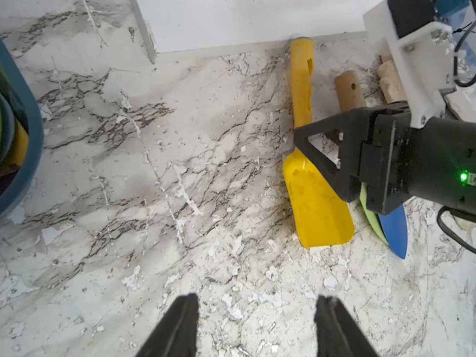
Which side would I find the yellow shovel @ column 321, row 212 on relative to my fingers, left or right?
right
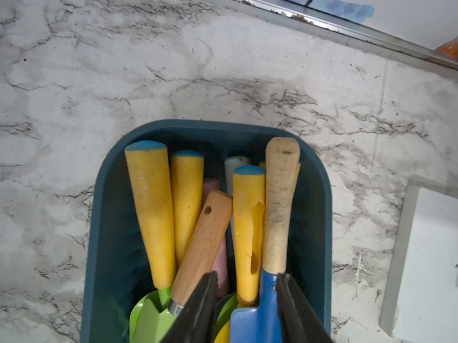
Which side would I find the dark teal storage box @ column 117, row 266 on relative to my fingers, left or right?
left
